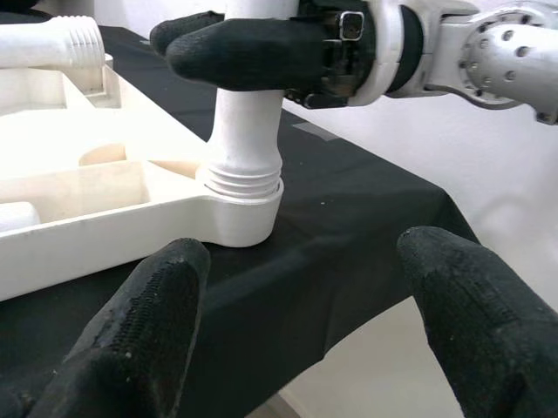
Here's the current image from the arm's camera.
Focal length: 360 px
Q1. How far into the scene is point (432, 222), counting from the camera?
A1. About 369mm

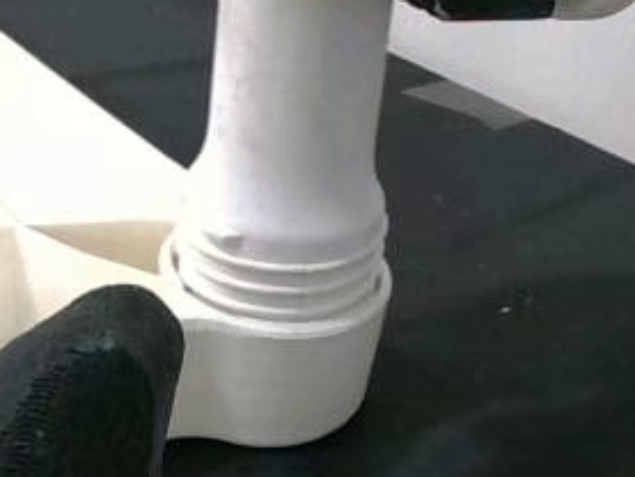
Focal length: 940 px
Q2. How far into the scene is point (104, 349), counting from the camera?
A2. About 84mm

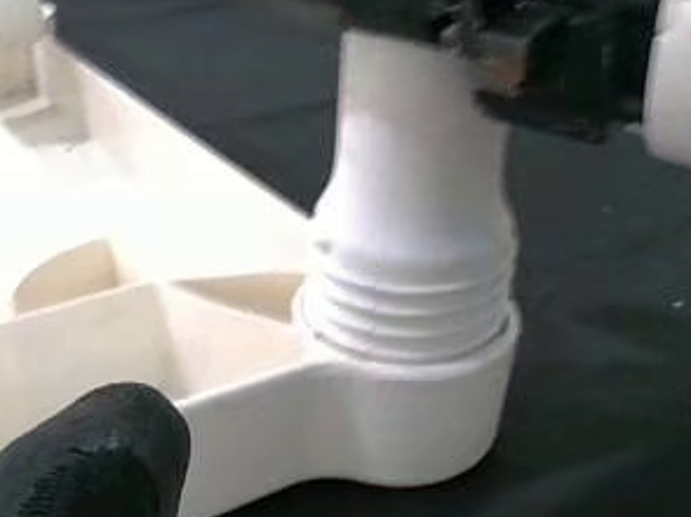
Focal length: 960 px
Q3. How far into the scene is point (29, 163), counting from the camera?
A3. About 367mm

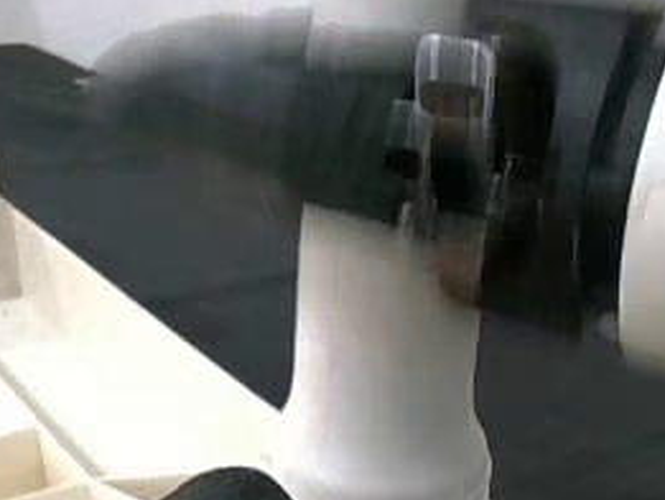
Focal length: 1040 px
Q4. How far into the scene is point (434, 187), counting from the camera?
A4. About 172mm

